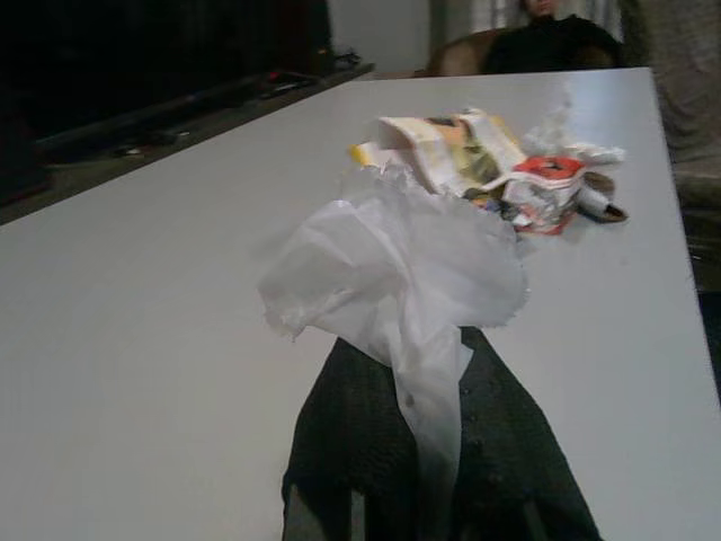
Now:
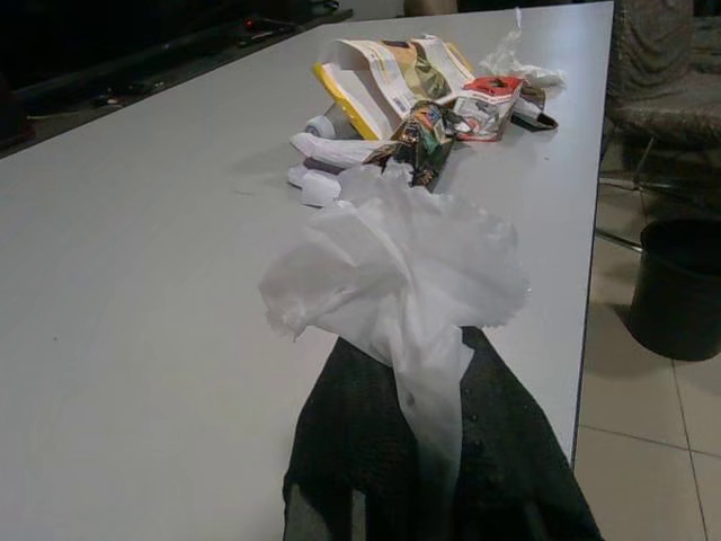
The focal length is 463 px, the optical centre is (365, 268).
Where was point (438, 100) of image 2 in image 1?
[489, 185]
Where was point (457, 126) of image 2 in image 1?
[516, 220]
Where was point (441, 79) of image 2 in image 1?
[490, 160]
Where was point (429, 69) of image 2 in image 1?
[479, 149]
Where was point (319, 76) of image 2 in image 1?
[356, 157]
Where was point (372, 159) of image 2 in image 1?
hidden
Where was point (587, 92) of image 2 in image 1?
[650, 175]
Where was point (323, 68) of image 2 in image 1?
[361, 148]
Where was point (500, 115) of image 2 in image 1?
[560, 203]
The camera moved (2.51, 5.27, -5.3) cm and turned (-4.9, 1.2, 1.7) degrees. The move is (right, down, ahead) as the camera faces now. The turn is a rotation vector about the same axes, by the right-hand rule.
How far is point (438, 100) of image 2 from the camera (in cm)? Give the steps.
Same point in image 1: (489, 185)
Lens distortion: small
Without the rotation = (489, 185) rotated by (4.9, -1.2, -1.7) degrees = (478, 140)
Parallax in x = 478 - 438 = 40 px
Pixels from centre = 478 - 365 = 113 px
Depth = (focal length * move right - pixels from centre * move ahead) / parallax = (463 * 2.51 - 113 * (-5.3)) / 40 = (1162.13 - (-598.9)) / 40 = 1761.03 / 40 = 44.0 cm
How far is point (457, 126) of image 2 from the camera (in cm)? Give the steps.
Same point in image 1: (516, 220)
Lens distortion: small
Without the rotation = (516, 220) rotated by (4.9, -1.2, -1.7) degrees = (505, 176)
Parallax in y = 176 - 126 = 50 px
Pixels from centre = 176 - 268 = -92 px
Depth = (focal length * move down - pixels from centre * move ahead) / parallax = (463 * 5.27 - (-92) * (-5.3)) / 50 = (2440.01 - 487.6) / 50 = 1952.41 / 50 = 39.0 cm
